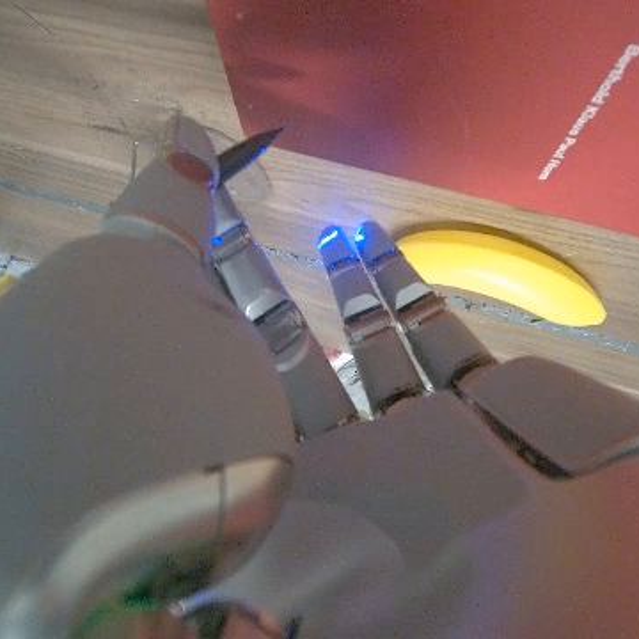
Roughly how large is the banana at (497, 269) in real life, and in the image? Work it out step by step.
True span ≈ 13.9 cm
Edge pixels: (401, 240), (600, 302)
Apparent span = √((600 - 401)² + (302 - 240)²) = 208 px
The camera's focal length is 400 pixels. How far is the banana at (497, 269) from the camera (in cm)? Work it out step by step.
Distance from the camera = focal length · true span / apparent span = 400 · 13.9 / 208 = 26.7 cm
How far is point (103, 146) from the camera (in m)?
0.302
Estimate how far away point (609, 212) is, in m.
0.167
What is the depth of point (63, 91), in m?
0.260
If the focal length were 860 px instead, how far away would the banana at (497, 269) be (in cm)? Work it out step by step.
Distance from the camera = focal length · true span / apparent span = 860 · 13.9 / 208 = 57.5 cm
